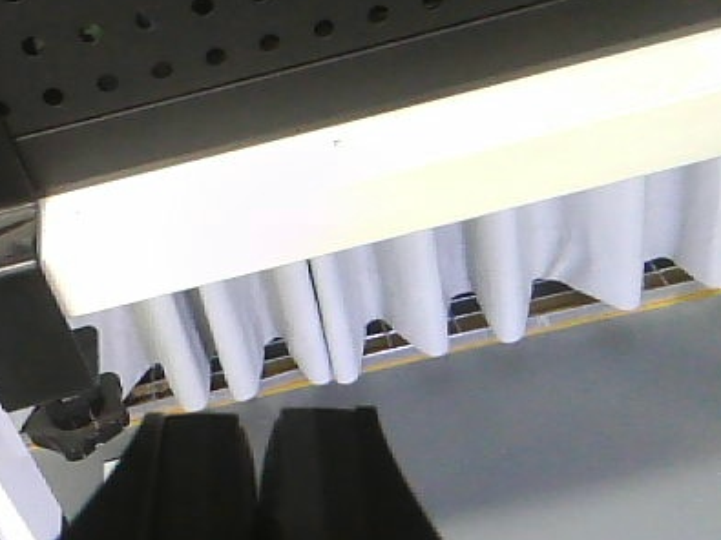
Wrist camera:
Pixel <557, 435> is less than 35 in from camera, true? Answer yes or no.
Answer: no
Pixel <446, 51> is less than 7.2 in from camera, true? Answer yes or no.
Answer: no
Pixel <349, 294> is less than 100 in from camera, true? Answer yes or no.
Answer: yes
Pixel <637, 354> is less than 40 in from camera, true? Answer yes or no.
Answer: no
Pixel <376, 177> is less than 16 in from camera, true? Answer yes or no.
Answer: yes
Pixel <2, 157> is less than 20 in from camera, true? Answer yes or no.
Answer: yes
